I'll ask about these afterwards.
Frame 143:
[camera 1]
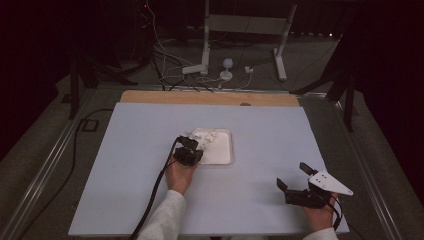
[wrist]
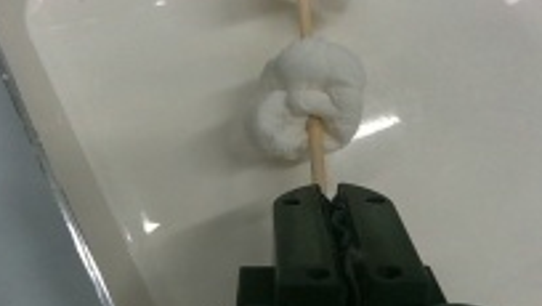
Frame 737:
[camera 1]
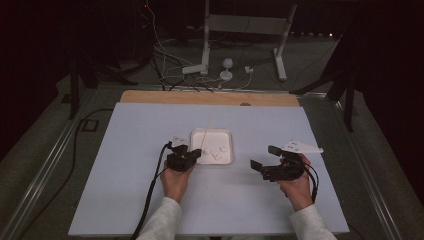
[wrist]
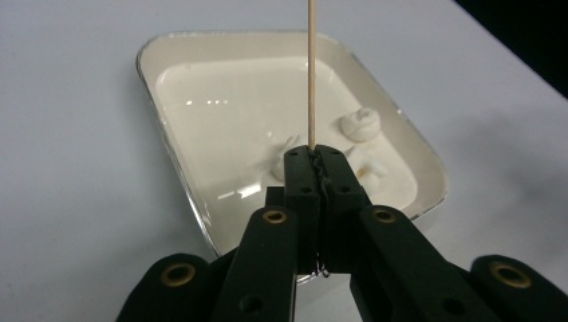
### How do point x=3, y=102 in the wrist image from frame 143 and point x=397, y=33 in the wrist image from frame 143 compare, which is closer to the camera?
Point x=3, y=102 in the wrist image from frame 143.

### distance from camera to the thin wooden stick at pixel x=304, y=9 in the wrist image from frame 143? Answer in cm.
About 14 cm.

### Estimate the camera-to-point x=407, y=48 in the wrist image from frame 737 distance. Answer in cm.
About 30 cm.

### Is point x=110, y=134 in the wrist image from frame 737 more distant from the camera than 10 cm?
Yes.

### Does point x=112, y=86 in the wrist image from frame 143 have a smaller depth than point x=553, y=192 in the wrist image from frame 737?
Yes.

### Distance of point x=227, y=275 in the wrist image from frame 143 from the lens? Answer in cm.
About 12 cm.

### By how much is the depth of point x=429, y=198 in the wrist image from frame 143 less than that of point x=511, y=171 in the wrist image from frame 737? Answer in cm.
10 cm.

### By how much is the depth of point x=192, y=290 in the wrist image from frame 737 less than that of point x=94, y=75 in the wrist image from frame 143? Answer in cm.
9 cm.

